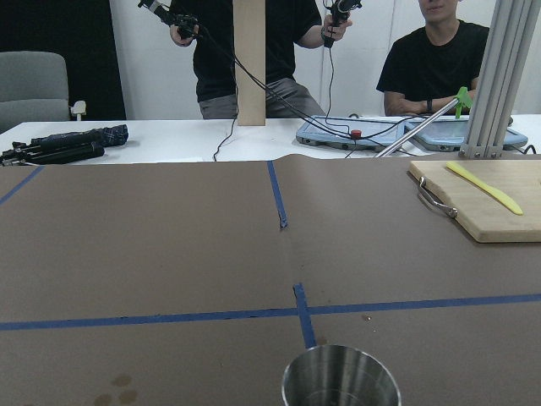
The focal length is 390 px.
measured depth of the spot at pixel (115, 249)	463 millimeters
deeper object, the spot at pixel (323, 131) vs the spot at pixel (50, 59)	The spot at pixel (50, 59)
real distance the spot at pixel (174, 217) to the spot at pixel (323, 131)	706 millimeters
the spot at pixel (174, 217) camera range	533 millimeters
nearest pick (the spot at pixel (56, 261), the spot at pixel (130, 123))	The spot at pixel (56, 261)
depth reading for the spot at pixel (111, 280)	411 millimeters
